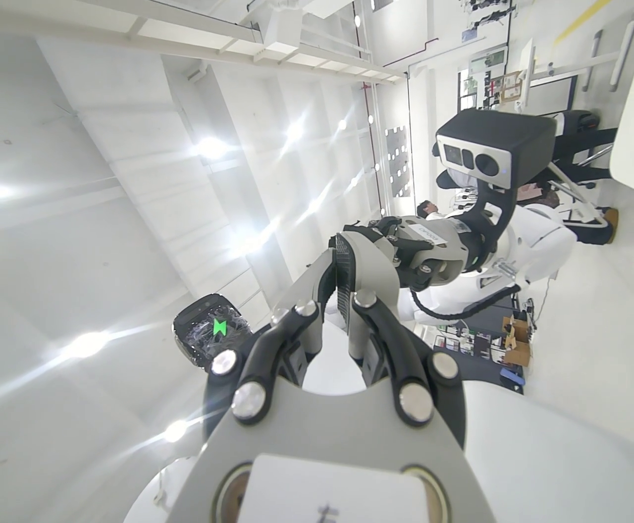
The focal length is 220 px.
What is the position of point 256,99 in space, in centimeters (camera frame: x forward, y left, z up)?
(502.4, 181.1, 330.8)

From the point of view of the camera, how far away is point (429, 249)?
7.98 inches

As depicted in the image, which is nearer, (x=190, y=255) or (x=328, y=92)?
(x=190, y=255)

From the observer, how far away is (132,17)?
3.30 m

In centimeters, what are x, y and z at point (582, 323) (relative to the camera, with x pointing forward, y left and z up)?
(204.1, -228.3, -72.7)

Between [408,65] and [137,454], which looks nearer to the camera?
[137,454]

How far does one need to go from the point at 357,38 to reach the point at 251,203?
5.63 metres

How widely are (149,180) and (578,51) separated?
20.527 ft

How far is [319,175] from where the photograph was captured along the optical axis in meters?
6.12

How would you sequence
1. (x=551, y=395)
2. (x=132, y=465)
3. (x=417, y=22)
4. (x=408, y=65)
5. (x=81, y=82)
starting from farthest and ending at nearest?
(x=408, y=65)
(x=417, y=22)
(x=132, y=465)
(x=81, y=82)
(x=551, y=395)

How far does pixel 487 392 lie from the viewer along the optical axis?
30.7cm

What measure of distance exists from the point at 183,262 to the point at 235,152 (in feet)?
8.56

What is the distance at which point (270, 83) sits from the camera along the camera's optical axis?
5182 millimetres

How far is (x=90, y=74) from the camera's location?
3.38 metres

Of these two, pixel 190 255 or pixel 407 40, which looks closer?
pixel 190 255

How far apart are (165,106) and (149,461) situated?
254.42 inches

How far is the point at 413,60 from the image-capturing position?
5805 millimetres

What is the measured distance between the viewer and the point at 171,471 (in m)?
0.35

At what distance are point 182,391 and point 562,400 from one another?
6013 millimetres

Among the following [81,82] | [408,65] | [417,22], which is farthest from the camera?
[408,65]

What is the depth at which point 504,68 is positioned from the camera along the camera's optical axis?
473.0 cm

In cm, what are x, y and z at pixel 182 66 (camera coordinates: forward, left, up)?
(431.7, 301.3, 348.1)

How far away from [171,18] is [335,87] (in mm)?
3847
